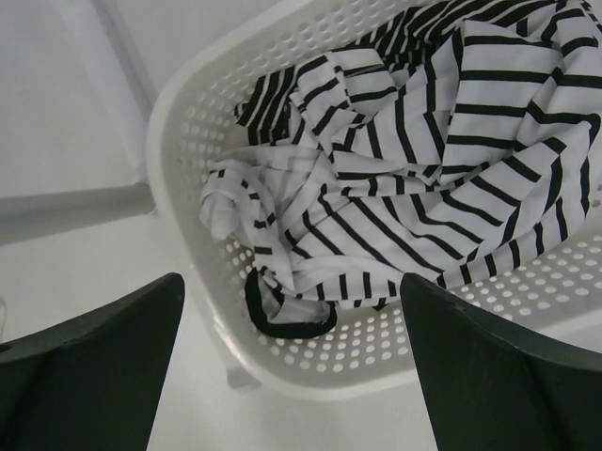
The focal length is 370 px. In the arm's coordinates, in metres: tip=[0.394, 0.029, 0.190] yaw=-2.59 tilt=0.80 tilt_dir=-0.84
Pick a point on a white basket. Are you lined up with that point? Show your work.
White basket: at (364, 357)
Spot straight below the gripper: (324, 241)
Offset right in the image ≈ 0.031 m
Offset up in the image ≈ -0.080 m
Image right, in the arm's axes = (cos(yaw), sin(yaw)) = (cos(-2.59), sin(-2.59)) = (-0.852, -0.524)
Image up, in the arm's axes = (-sin(yaw), cos(yaw)) = (0.524, -0.852)
Move = offset right × image right + offset up × image up = 0.031 × (-0.852, -0.524) + (-0.080) × (0.524, -0.852) = (-0.068, 0.052) m
New position = tip + move = (0.394, 0.029) + (-0.068, 0.052) = (0.326, 0.081) m
Length of the move = √((-0.068)² + 0.052²) = 0.086 m
Lined up (within 0.02 m)? 0.086 ≥ 0.02, so no
